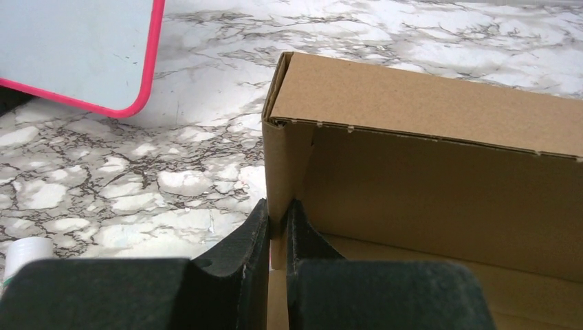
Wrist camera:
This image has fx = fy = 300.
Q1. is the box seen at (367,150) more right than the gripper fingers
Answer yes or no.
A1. yes

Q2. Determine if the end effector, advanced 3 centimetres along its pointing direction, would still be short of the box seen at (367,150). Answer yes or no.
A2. no

